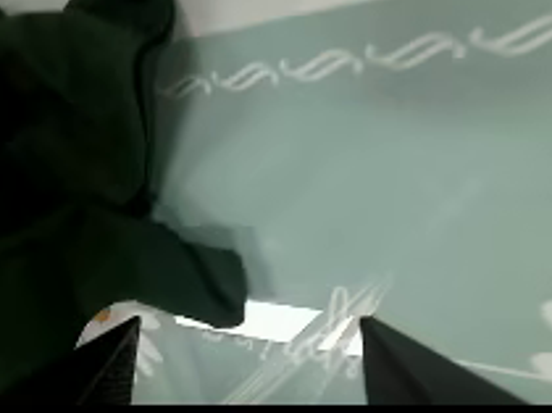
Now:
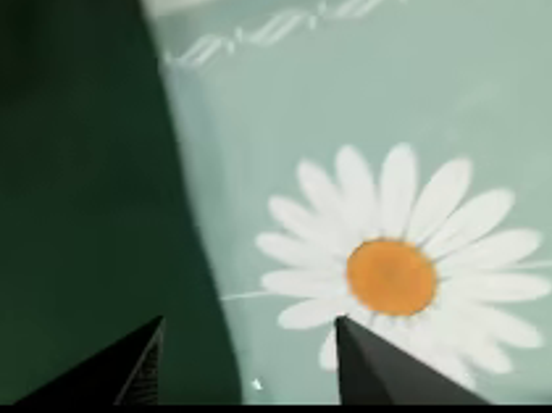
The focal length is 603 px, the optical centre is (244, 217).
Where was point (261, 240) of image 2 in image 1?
[550, 309]
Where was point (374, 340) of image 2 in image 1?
on the gripper
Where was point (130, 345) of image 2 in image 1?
on the gripper
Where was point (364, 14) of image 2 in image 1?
out of view
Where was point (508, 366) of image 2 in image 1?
out of view
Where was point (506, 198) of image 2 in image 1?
out of view
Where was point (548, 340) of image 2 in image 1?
out of view
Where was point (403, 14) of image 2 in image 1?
out of view
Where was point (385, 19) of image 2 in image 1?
out of view
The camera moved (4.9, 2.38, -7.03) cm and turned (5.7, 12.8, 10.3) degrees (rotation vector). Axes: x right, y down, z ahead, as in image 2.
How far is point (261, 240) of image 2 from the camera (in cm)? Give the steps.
In image 1: (550, 309)
Lens distortion: small
With the camera's turn undone = (550, 309) rotated by (-5.7, -12.8, -10.3) degrees = (415, 320)
Disparity in x = 415 - 261 = 154 px
Pixels from centre = 415 - 244 = 171 px
Depth = (focal length * move right - pixels from centre * move ahead) / disparity = (603 * 4.9 - 171 * (-7.03)) / 154 = (2954.7 - (-1202.13)) / 154 = 4156.83 / 154 = 27.0 cm
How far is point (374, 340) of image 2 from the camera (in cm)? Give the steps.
In image 1: it moves with the camera, so can't triangulate
Depth by eye ≈ 17.2 cm
